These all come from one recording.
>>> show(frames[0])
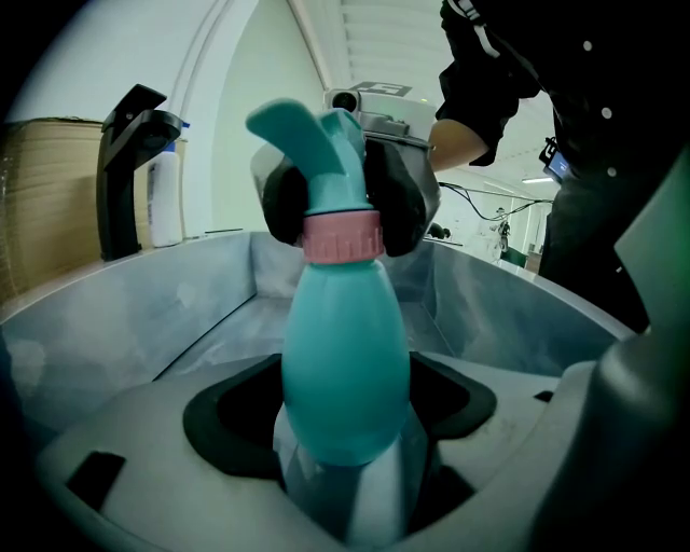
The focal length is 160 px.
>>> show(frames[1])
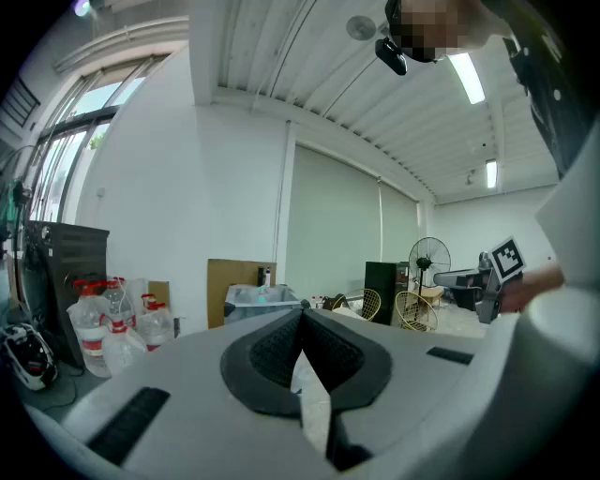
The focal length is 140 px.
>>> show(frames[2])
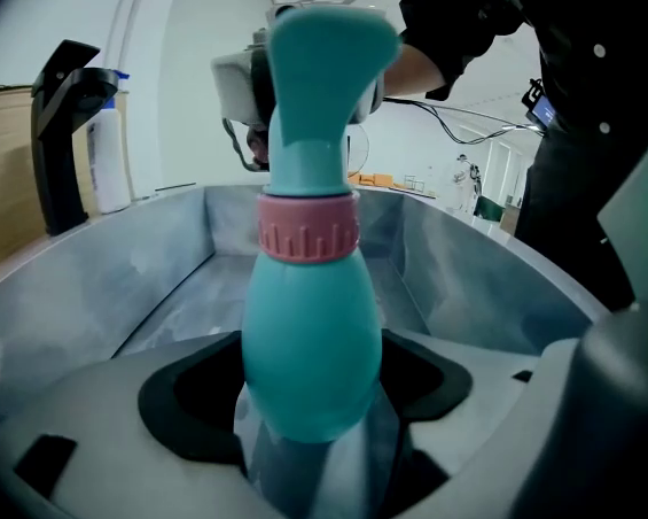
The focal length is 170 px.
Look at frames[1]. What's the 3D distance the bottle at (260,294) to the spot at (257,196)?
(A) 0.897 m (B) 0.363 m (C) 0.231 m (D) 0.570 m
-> (A) 0.897 m
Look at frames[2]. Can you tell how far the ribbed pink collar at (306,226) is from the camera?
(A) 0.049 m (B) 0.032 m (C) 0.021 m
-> (A) 0.049 m
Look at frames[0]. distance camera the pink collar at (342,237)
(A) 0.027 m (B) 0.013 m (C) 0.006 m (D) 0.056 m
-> (D) 0.056 m
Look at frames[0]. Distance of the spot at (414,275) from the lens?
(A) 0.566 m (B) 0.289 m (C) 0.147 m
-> (B) 0.289 m
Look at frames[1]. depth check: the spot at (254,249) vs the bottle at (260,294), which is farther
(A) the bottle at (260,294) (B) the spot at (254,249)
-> (B) the spot at (254,249)
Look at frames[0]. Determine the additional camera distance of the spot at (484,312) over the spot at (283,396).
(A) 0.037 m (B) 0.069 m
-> (B) 0.069 m
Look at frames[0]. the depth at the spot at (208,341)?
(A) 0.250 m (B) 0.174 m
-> (B) 0.174 m
